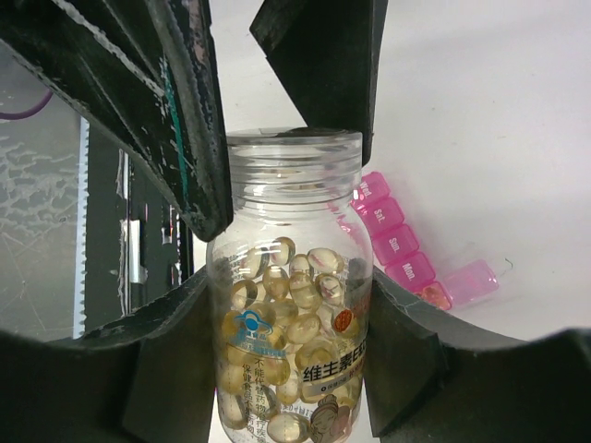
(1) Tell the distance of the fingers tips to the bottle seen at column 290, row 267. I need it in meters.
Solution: 0.062 m
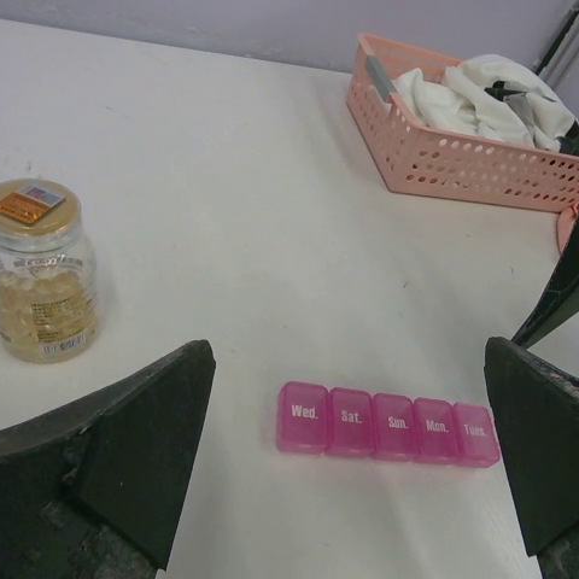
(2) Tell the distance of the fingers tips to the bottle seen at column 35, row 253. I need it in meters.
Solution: 0.162 m
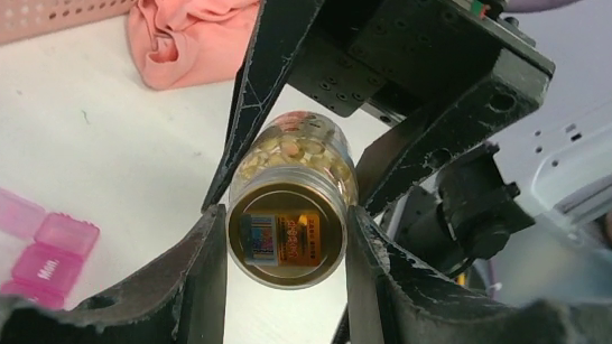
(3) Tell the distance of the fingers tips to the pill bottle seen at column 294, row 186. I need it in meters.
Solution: 0.018 m
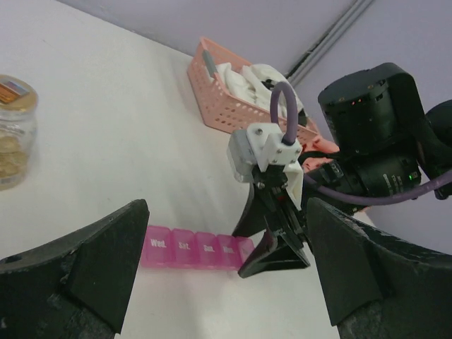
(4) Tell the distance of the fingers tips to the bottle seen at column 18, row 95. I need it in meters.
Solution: 0.185 m
